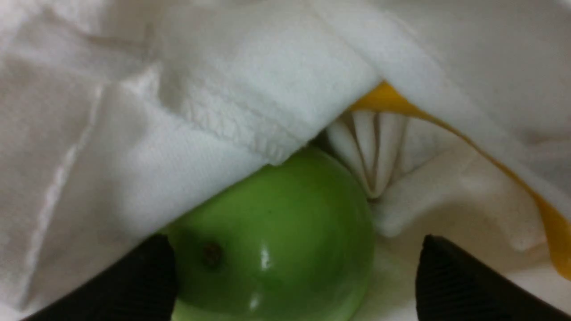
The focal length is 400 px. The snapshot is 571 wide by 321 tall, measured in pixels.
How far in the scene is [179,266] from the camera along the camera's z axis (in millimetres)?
110

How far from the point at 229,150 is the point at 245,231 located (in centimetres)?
2.2

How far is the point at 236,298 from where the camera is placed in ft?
0.349

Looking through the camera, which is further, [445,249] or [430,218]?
[430,218]

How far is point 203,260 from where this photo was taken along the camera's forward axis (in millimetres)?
108

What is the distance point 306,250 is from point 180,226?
3.5 centimetres

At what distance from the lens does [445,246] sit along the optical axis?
0.105 metres

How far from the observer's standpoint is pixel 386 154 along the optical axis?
0.462 feet

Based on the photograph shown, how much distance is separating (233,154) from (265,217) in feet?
0.062

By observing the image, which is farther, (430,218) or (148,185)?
(430,218)

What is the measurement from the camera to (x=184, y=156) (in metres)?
0.102

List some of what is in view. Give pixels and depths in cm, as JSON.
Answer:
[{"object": "green apple", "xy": [276, 236], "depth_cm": 10.6}]

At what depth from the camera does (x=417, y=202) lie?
0.146 metres

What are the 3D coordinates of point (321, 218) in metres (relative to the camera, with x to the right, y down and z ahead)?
(0.009, 0.014, 0.108)

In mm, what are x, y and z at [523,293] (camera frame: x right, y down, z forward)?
(49, 27, 84)

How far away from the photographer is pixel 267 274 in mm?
105

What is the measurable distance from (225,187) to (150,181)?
0.76 inches
